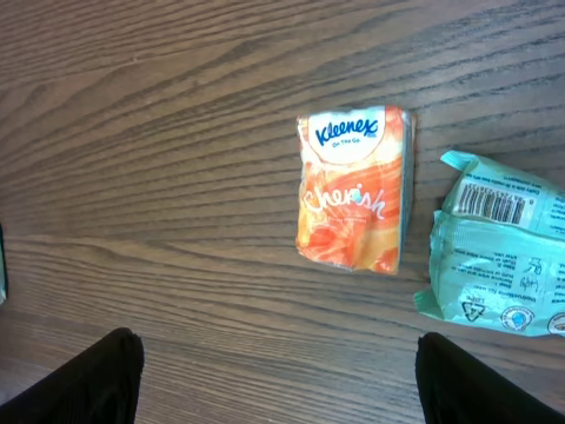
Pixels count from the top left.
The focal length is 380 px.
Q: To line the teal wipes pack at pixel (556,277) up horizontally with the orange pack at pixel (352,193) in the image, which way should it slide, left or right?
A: Left
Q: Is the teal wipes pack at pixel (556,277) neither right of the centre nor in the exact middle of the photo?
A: No
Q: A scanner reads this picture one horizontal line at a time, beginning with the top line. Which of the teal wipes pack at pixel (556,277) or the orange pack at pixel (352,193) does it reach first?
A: The orange pack
